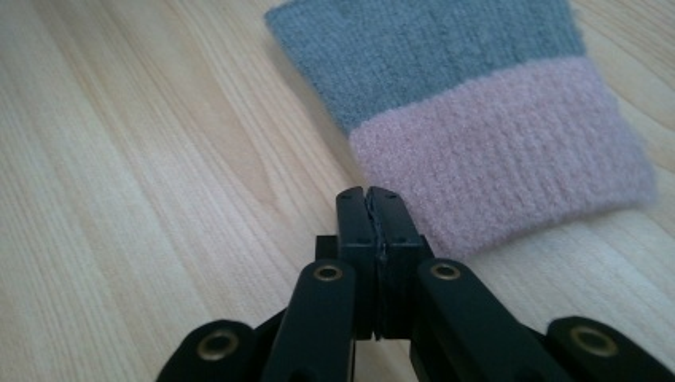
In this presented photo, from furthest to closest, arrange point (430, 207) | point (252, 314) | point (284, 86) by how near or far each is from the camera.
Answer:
point (284, 86) > point (252, 314) > point (430, 207)

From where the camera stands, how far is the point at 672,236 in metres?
0.107

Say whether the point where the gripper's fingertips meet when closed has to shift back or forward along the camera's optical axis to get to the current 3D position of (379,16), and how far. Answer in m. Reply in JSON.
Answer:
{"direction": "forward", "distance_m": 0.022}

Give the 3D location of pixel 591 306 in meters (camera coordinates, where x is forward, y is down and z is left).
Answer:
(0.104, 0.035, -0.077)

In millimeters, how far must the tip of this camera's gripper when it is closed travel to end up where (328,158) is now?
27

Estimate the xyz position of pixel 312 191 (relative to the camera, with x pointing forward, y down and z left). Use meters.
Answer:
(0.125, 0.000, 0.009)

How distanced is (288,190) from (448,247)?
0.198ft

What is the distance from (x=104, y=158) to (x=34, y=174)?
0.103 feet

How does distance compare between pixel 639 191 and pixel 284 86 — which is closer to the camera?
pixel 639 191

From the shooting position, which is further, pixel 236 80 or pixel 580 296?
pixel 236 80

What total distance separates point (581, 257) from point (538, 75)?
2.42 inches

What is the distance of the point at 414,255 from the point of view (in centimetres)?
7.4

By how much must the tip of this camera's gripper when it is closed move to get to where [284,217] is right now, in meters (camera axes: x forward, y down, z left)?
(0.011, 0.003, 0.028)

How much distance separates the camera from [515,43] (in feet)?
0.405

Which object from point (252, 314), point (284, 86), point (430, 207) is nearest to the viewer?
point (430, 207)

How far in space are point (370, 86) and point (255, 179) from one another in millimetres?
54

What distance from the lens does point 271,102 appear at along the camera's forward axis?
0.137m

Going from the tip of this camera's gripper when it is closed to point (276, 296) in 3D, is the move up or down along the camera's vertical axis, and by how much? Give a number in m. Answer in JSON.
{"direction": "down", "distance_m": 0.029}

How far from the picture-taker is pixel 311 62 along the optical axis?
132 mm

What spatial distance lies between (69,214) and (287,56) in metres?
0.107

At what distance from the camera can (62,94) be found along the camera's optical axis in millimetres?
152

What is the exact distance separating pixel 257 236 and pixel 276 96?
5.6cm

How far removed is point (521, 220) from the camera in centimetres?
10.8

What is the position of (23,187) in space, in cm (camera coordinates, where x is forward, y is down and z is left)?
(14.2, -0.2, 12.9)

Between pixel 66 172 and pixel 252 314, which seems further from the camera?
pixel 66 172

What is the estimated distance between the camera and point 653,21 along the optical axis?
0.416 ft

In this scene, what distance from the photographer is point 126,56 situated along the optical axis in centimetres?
15.3
